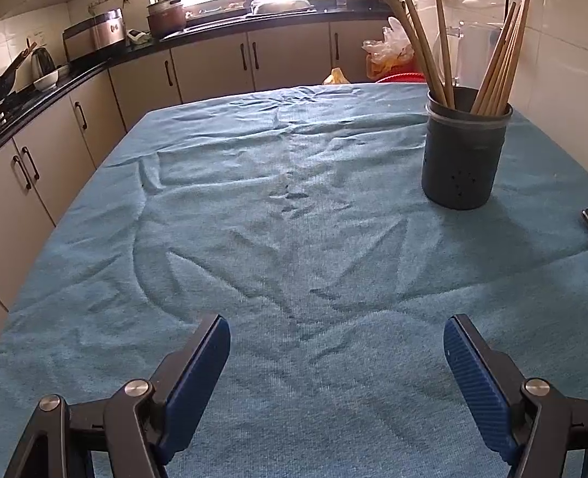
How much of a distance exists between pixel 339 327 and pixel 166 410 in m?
0.161

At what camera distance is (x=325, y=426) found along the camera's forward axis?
0.551 feet

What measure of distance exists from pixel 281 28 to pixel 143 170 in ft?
3.899

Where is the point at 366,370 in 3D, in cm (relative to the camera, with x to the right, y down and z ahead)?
(4.3, 8.1, 19.1)

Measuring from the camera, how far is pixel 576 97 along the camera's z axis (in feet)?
1.320

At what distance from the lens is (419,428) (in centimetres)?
15.7

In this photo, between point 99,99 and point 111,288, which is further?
point 99,99

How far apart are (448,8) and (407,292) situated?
103.7 centimetres

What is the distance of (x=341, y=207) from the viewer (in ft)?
1.030

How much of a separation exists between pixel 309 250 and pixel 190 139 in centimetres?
30.7

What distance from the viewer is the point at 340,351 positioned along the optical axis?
20.4 centimetres

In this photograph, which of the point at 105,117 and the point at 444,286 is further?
the point at 105,117

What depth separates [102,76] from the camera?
1.280 m

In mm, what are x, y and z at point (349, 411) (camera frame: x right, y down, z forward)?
(29, 99, 173)

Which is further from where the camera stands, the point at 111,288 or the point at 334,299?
the point at 111,288

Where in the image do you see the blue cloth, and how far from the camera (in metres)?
(286, 258), 0.271 metres

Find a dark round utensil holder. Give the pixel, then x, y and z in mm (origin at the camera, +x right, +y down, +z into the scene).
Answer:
(466, 157), at (146, -70, 254)

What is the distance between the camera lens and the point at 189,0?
1622mm

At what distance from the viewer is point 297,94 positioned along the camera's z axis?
1.861 feet
